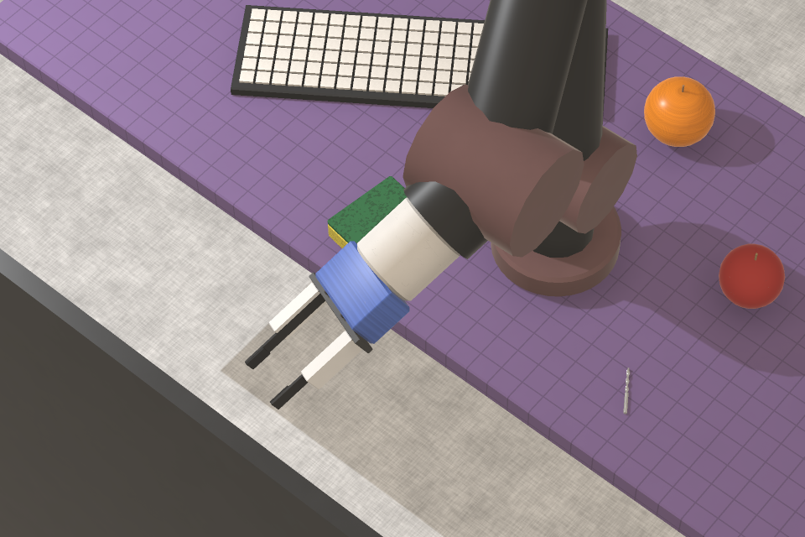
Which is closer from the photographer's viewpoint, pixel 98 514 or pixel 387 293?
pixel 387 293

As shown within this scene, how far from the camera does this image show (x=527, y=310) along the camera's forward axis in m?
2.34

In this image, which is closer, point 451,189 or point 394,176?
point 451,189

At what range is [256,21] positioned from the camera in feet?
8.39

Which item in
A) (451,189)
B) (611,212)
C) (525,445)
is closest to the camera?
(451,189)

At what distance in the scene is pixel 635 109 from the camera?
2.50 metres

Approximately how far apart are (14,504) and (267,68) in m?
0.65

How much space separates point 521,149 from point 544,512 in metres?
1.29

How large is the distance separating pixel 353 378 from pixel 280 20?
0.78m

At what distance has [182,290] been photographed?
3.28m

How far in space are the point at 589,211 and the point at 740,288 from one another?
195 millimetres

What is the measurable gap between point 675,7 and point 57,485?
1532mm

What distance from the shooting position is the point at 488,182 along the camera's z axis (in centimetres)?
184.2

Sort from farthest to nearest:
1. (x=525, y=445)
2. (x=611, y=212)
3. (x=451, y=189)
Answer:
(x=525, y=445) → (x=611, y=212) → (x=451, y=189)

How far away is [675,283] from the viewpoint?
2.36 m

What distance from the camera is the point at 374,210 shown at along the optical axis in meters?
2.38

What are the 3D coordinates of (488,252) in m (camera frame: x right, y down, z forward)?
(0.095, -0.017, 2.387)

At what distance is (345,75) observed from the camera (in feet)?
8.23

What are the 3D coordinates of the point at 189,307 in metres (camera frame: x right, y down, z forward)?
(-0.323, 0.059, 3.259)

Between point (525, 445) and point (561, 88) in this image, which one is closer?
point (561, 88)

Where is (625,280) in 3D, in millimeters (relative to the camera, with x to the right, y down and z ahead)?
(245, 13, 2363)

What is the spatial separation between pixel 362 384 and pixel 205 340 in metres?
0.25

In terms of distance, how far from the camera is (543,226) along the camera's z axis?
1.90 metres
